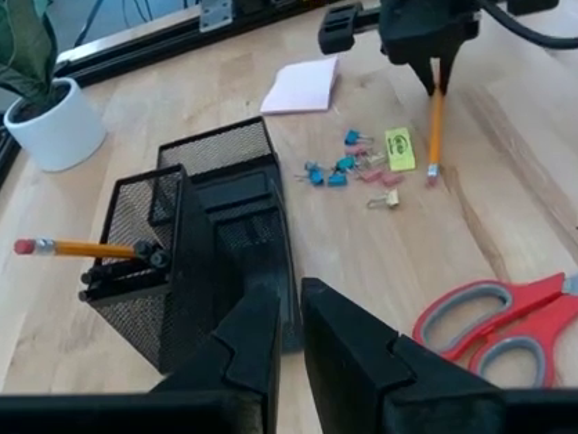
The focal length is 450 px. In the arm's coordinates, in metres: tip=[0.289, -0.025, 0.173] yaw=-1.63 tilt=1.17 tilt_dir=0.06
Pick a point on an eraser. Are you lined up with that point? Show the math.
Eraser: at (400, 151)
Spot straight below the gripper: below the image
Error right in the image ≈ 0.079 m
Error up in the image ≈ 0.251 m
Image right, in the arm's axes = (cos(yaw), sin(yaw)) = (cos(-1.63), sin(-1.63)) = (-0.059, -0.998)
Image up, in the arm's axes = (-sin(yaw), cos(yaw)) = (0.998, -0.059)
Move = error right · image right + error up · image up = 0.079 · (-0.059, -0.998) + 0.251 · (0.998, -0.059) = (0.246, -0.094) m
New position = tip + move = (0.289, -0.025) + (0.246, -0.094) = (0.535, -0.119) m
Length of the move = √(0.246² + (-0.094)²) = 0.263 m
Lined up (within 0.02 m)? 0.263 ≥ 0.02, so no
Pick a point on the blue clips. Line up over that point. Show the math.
Blue clips: at (335, 177)
Spot straight below the gripper: below the image
Error right in the image ≈ 0.021 m
Error up in the image ≈ 0.235 m
Image right, in the arm's axes = (cos(yaw), sin(yaw)) = (cos(-1.63), sin(-1.63)) = (-0.059, -0.998)
Image up, in the arm's axes = (-sin(yaw), cos(yaw)) = (0.998, -0.059)
Move = error right · image right + error up · image up = 0.021 · (-0.059, -0.998) + 0.235 · (0.998, -0.059) = (0.233, -0.035) m
New position = tip + move = (0.289, -0.025) + (0.233, -0.035) = (0.522, -0.060) m
Length of the move = √(0.233² + (-0.035)²) = 0.236 m
Already lined up (within 0.02 m)? 0.236 ≥ 0.02, so no
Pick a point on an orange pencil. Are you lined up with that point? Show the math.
Orange pencil: at (434, 136)
Spot straight below the gripper: below the image
Error right in the image ≈ 0.107 m
Error up in the image ≈ 0.249 m
Image right, in the arm's axes = (cos(yaw), sin(yaw)) = (cos(-1.63), sin(-1.63)) = (-0.059, -0.998)
Image up, in the arm's axes = (-sin(yaw), cos(yaw)) = (0.998, -0.059)
Move = error right · image right + error up · image up = 0.107 · (-0.059, -0.998) + 0.249 · (0.998, -0.059) = (0.242, -0.121) m
New position = tip + move = (0.289, -0.025) + (0.242, -0.121) = (0.531, -0.146) m
Length of the move = √(0.242² + (-0.121)²) = 0.271 m
Lined up (within 0.02 m)? 0.271 ≥ 0.02, so no
